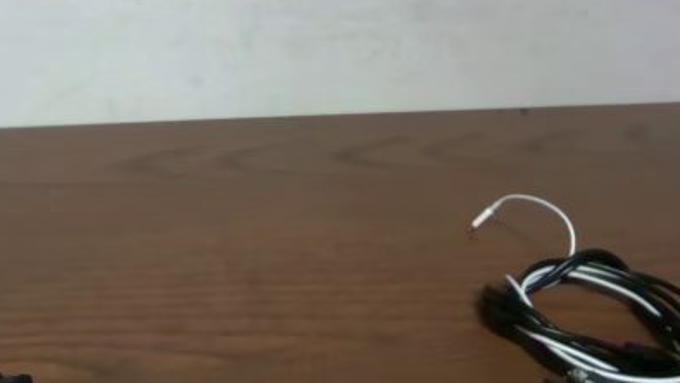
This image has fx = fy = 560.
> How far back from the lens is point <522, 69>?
I'd say 669 millimeters.
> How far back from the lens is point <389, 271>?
I'd say 398 millimeters.
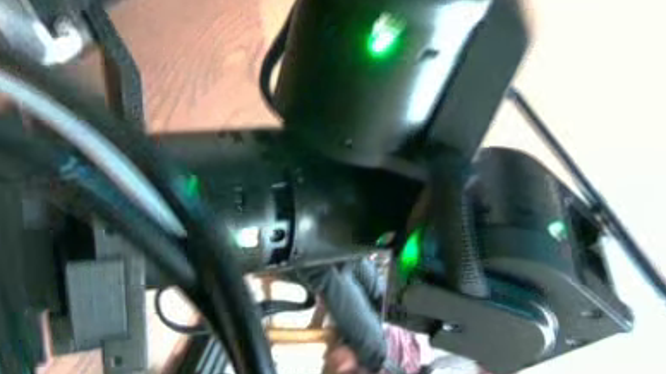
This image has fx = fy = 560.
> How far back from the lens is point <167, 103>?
I'd say 531 millimeters.
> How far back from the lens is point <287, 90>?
I'd say 186 millimeters.
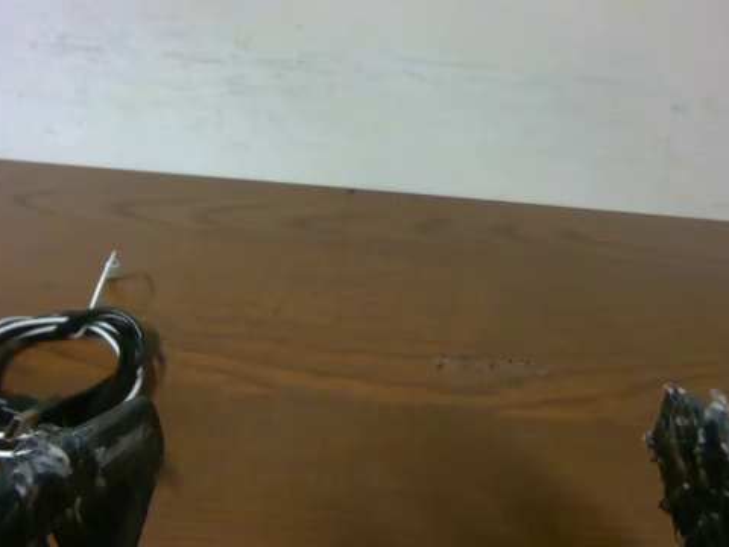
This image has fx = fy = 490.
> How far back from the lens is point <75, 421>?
I'd say 286 millimeters.
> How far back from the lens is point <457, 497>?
I'd say 267 millimeters.
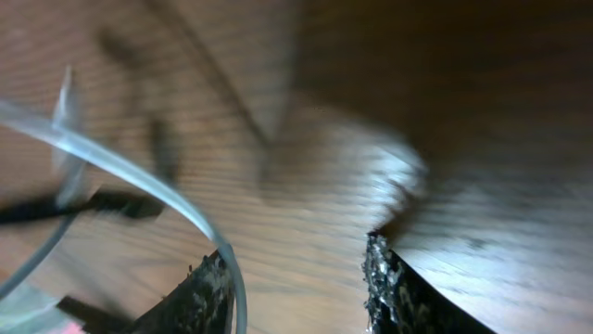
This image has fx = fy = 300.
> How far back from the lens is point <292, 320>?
I'd say 160 millimeters.
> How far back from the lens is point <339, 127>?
I'd say 74 millimeters.
